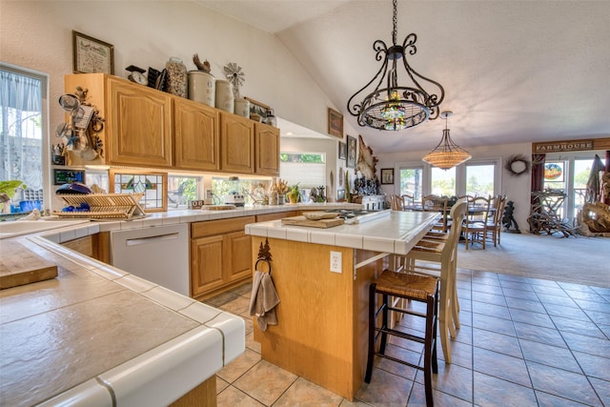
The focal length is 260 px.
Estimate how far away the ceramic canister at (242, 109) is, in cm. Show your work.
Edges: (243, 98), (243, 116)
Physical size ≈ 23.6 cm
Size in pixels = 116 - 98 = 18 px
Distance = focal length * physical size / size in pixels = 260 * 23.6 / 18 = 340.9 cm
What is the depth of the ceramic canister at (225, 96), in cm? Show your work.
Edges: (225, 79), (225, 111)
Physical size ≈ 36.5 cm
Size in pixels = 111 - 79 = 32 px
Distance = focal length * physical size / size in pixels = 260 * 36.5 / 32 = 296.6 cm
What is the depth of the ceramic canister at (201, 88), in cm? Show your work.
Edges: (201, 70), (201, 103)
Physical size ≈ 34.5 cm
Size in pixels = 103 - 70 = 33 px
Distance = focal length * physical size / size in pixels = 260 * 34.5 / 33 = 271.8 cm
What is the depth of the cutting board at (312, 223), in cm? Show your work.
Edges: (281, 221), (343, 223)
Physical size ≈ 39.0 cm
Size in pixels = sqrt((343 - 281)^2 + (223 - 221)^2) = 62 px
Distance = focal length * physical size / size in pixels = 260 * 39.0 / 62 = 163.5 cm
